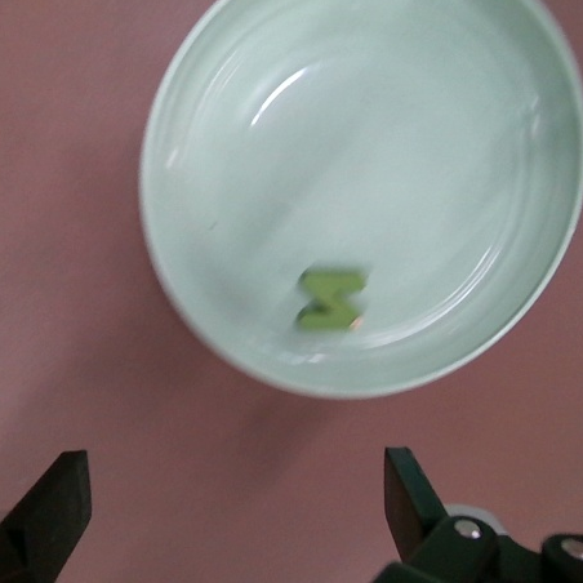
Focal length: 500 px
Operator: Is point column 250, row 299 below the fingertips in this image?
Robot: no
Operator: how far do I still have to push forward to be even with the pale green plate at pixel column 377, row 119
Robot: 8.0 centimetres
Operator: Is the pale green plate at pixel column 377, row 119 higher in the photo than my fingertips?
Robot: yes
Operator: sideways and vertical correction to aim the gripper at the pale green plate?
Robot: right: 6.1 centimetres, then up: 12.3 centimetres
